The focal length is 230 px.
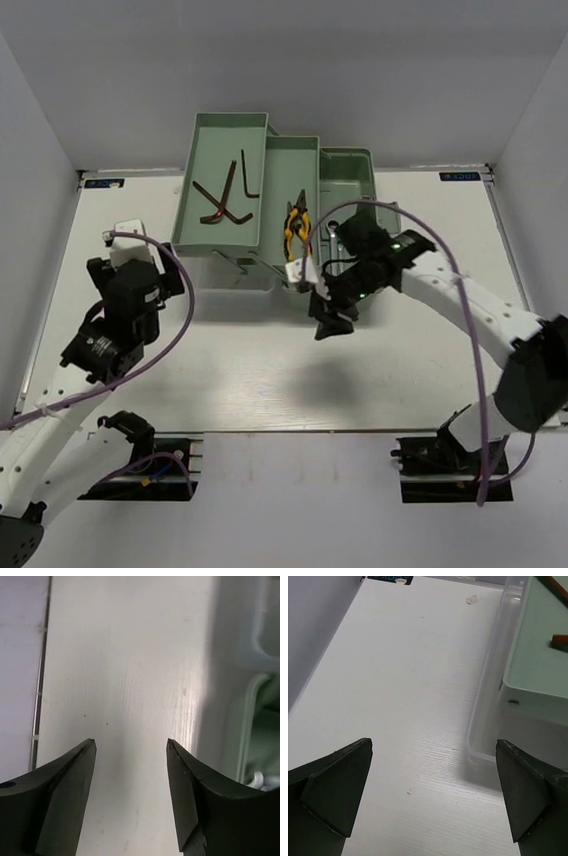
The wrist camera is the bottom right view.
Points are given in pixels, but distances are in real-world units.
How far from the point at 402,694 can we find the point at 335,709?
126mm

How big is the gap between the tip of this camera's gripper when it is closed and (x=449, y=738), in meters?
0.25

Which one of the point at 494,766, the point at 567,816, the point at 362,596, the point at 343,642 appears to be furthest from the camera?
the point at 362,596

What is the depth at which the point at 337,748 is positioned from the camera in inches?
15.89

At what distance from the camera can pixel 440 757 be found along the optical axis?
0.39 meters

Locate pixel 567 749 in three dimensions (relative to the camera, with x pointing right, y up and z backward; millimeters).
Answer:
(237, -57, -374)

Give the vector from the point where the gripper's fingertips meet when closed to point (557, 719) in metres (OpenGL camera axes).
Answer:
(0.108, 0.015, -0.041)

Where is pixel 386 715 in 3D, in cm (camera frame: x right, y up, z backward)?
(-7.4, 0.0, -42.1)

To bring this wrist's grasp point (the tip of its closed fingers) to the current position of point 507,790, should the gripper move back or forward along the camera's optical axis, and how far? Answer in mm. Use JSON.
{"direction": "back", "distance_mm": 26}

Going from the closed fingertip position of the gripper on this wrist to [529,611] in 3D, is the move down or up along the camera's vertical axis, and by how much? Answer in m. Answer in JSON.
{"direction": "up", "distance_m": 0.133}

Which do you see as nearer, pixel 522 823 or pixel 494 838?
pixel 522 823

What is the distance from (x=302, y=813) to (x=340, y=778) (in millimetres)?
28

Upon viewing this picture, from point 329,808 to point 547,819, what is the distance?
0.279ft

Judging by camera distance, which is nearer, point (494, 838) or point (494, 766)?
point (494, 838)

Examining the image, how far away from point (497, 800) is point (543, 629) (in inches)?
9.95

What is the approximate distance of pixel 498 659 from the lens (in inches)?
17.83

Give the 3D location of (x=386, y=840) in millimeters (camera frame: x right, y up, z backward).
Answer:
(-61, -186, -342)

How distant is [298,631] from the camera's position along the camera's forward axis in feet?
1.52

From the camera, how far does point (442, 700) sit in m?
0.42

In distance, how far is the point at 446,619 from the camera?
501 millimetres

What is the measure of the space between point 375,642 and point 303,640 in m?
0.14

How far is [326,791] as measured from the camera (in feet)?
0.31

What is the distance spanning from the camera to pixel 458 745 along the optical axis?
0.39 meters

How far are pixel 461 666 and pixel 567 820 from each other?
0.41 metres

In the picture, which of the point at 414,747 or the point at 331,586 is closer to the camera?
the point at 414,747

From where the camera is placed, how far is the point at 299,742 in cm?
41.3

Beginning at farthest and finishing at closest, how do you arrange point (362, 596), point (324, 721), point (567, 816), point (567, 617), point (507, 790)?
point (362, 596) → point (324, 721) → point (567, 617) → point (507, 790) → point (567, 816)
